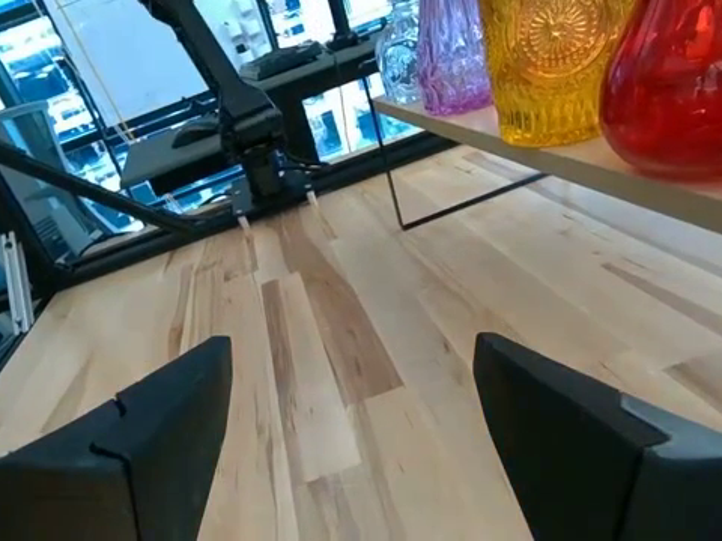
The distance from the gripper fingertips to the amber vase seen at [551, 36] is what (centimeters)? 17.4 centimeters
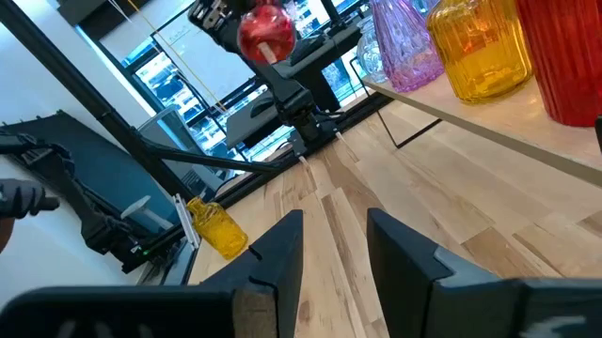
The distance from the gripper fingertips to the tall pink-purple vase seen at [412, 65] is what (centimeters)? 27.9 centimeters
